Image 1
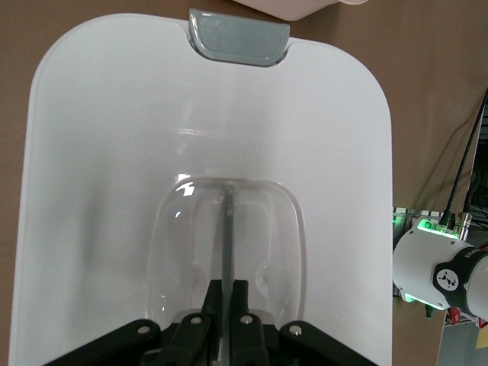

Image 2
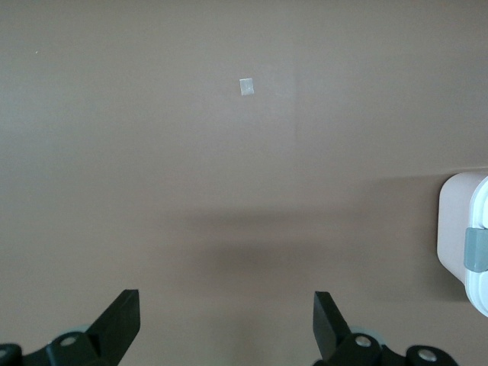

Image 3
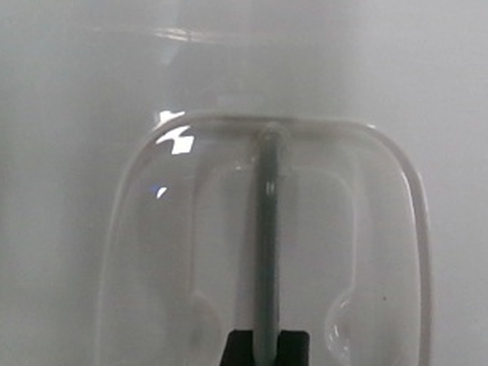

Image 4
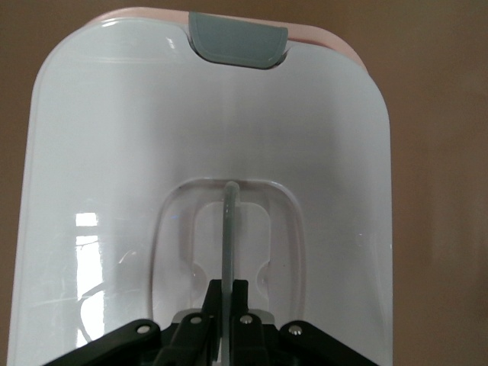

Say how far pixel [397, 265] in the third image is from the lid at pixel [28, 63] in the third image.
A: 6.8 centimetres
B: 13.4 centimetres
B
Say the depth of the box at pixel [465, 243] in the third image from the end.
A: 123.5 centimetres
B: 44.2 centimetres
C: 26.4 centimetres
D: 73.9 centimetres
B
